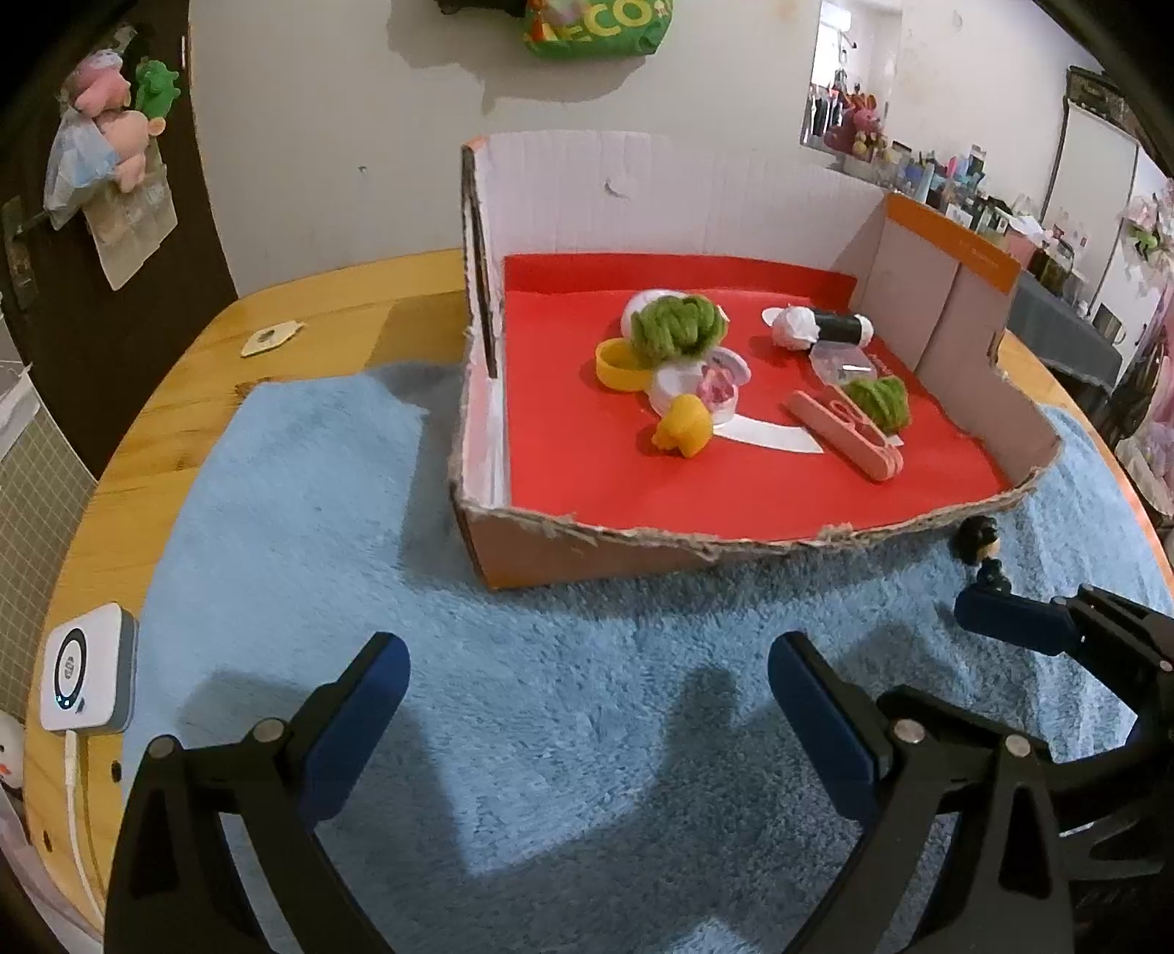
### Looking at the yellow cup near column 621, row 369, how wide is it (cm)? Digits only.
2.1

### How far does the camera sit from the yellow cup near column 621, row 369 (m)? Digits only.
0.203

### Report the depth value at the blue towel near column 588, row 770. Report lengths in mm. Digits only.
107

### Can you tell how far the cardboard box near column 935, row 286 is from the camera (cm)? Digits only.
19.3

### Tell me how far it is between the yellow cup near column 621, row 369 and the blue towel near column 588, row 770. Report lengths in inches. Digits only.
6.6

